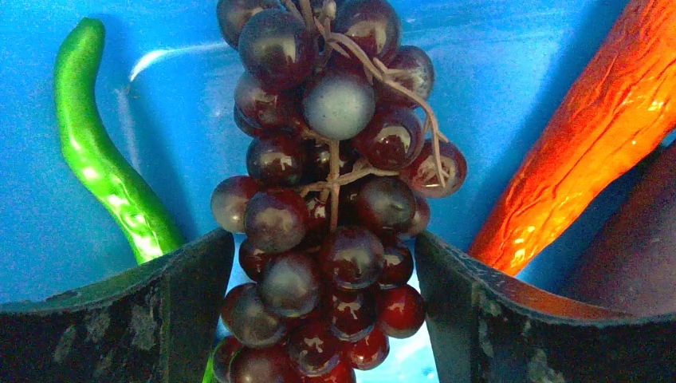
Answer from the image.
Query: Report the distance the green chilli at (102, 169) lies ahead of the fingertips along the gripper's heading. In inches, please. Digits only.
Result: 0.2
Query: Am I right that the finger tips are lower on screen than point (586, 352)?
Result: no
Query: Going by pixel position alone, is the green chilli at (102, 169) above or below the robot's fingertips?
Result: above
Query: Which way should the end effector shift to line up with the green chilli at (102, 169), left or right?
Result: left
